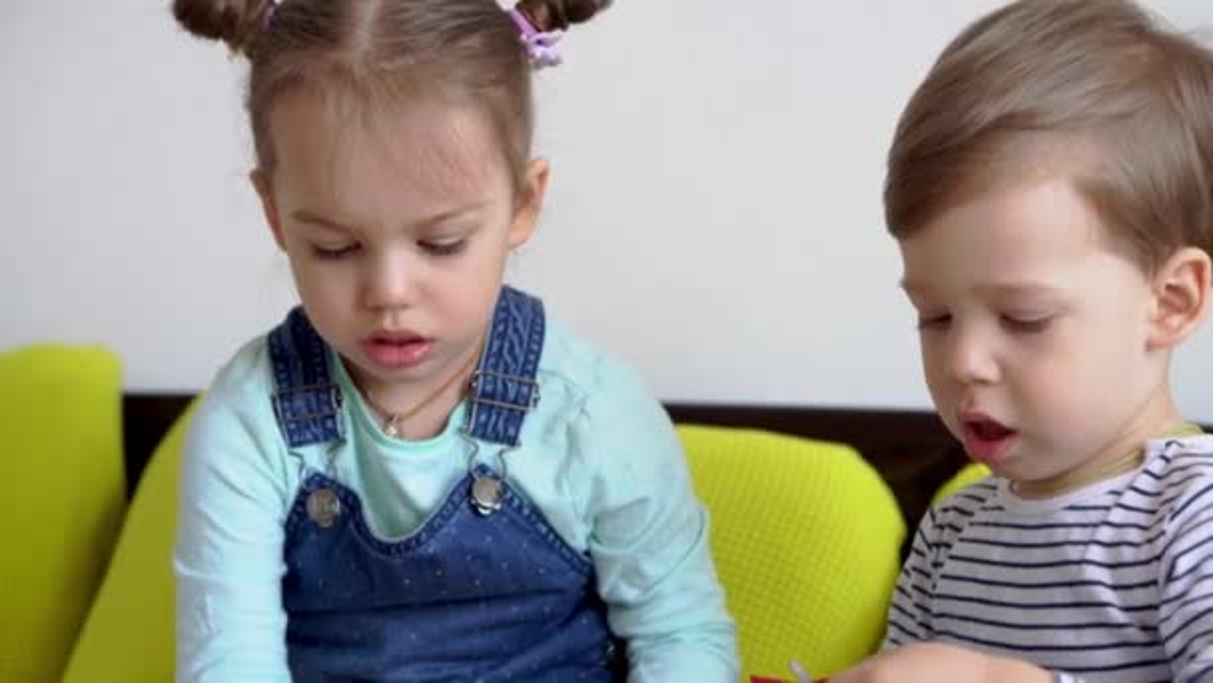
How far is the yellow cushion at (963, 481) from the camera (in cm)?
137.1
